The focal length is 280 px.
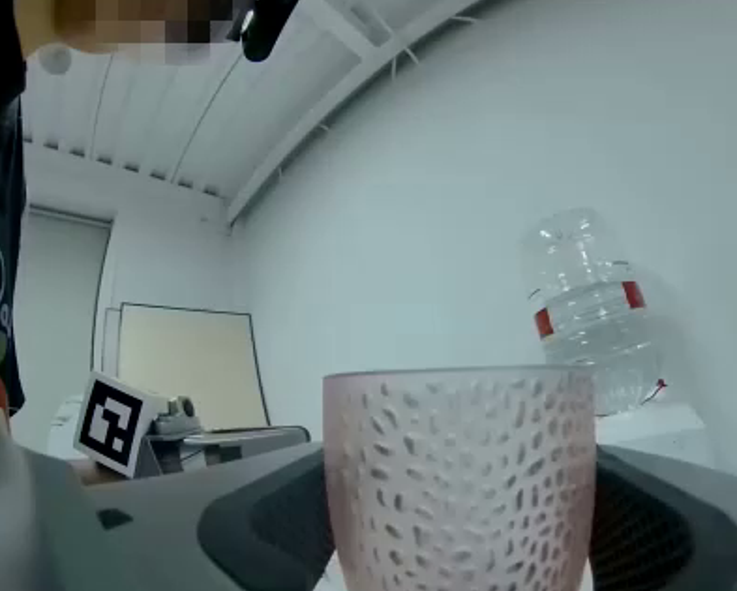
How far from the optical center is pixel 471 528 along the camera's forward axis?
0.055 metres

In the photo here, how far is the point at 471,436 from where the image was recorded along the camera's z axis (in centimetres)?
6.0

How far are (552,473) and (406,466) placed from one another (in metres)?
0.039

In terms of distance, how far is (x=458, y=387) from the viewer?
0.063 m

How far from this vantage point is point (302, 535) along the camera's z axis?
0.077 meters

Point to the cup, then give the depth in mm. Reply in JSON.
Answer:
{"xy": [460, 539], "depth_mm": 55}

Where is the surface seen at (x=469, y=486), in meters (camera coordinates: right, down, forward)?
(0.022, 0.047, 0.058)

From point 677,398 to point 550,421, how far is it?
81.7 cm

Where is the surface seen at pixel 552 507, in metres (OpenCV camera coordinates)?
(0.045, 0.058, 0.054)

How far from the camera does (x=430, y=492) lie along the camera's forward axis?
6.0 cm

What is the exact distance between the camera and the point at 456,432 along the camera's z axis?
6.1 centimetres

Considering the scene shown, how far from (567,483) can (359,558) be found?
0.214 feet

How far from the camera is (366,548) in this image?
6.7 centimetres

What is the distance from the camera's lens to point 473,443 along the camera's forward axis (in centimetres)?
6.0
